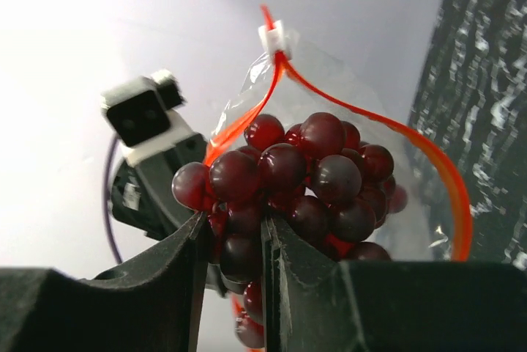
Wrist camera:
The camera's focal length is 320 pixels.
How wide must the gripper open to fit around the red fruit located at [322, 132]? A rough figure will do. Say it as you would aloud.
two centimetres
